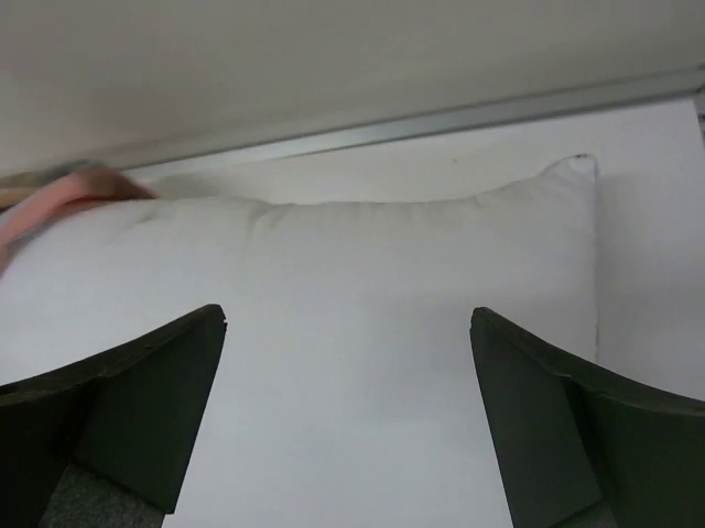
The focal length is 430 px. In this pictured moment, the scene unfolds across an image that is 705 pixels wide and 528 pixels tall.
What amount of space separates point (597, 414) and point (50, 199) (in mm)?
447

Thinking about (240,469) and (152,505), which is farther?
(240,469)

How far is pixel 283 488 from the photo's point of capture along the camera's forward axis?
0.299 m

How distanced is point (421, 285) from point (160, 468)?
0.729 feet

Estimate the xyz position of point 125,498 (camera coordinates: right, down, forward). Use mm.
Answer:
(-49, 50, 89)

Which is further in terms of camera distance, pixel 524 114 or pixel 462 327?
pixel 524 114

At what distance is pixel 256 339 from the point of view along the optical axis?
319 millimetres

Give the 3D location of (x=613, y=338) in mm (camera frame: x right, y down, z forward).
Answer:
(233, 72, 398)

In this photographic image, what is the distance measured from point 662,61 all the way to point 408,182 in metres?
0.273

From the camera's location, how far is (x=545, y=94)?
454mm

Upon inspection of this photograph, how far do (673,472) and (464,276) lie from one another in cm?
24.9

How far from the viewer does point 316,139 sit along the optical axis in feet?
1.637

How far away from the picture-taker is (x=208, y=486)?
30.9 centimetres

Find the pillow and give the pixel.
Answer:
(364, 286)

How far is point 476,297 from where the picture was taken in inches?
11.64

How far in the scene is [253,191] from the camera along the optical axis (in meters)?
0.505

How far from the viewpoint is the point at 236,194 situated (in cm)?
51.1

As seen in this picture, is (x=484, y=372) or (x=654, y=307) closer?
(x=484, y=372)
